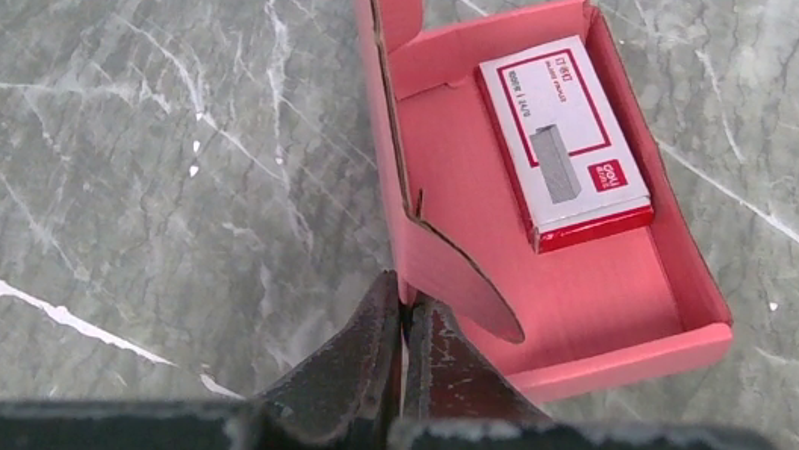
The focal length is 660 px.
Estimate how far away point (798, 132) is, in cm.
22.5
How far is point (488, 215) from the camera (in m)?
0.224
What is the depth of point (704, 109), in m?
0.233
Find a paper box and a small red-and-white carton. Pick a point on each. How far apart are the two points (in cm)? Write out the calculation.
Paper box: at (596, 314), depth ≈ 20.6 cm
Small red-and-white carton: at (574, 170), depth ≈ 21.0 cm
Difference across the image ≈ 4.6 cm
Depth difference = 21.0 - 20.6 = 0.4 cm
Total distance = √(difference across the image² + depth difference²) = √(4.6² + 0.4²) = 4.6 cm
